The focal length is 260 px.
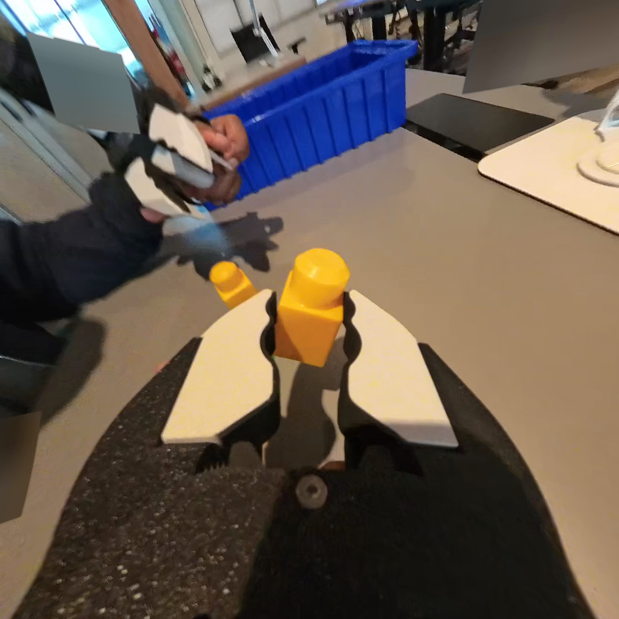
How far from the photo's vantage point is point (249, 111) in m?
0.58

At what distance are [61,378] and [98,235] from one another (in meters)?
0.19

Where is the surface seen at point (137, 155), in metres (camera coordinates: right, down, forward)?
(-0.162, -0.144, 0.244)

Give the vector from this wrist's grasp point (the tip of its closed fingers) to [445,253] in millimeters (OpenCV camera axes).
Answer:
(128, -45, 101)

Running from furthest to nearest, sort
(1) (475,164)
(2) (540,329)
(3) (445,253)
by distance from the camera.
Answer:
(1) (475,164)
(3) (445,253)
(2) (540,329)

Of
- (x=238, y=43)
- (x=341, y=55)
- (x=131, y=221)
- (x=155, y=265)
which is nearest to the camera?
(x=131, y=221)

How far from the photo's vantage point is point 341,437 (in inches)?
6.84

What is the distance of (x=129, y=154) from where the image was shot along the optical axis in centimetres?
24.1

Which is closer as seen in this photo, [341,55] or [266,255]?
[266,255]

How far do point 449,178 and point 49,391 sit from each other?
0.53 metres

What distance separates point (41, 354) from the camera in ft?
1.07

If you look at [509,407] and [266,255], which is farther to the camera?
[266,255]

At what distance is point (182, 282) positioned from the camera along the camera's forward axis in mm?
359

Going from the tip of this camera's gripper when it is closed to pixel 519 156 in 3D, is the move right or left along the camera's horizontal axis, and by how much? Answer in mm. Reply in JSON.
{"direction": "right", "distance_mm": 238}

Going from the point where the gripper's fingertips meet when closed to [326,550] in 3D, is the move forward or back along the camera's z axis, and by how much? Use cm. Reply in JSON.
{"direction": "back", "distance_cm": 10.2}

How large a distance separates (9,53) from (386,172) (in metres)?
0.37

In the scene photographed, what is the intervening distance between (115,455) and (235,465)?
2.7 cm

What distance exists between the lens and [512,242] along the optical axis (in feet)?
0.75

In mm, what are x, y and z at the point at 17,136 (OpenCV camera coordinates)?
(-2440, -1447, 2168)

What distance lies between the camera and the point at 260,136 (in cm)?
41.0

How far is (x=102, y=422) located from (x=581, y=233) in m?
0.45

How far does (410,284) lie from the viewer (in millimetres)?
236

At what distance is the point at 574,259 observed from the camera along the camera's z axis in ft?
0.66

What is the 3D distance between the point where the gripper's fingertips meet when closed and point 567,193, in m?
0.28

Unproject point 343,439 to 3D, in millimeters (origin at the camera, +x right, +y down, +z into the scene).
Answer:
(23, 86, 173)

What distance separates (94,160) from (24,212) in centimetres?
137.7

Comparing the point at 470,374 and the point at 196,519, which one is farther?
the point at 470,374
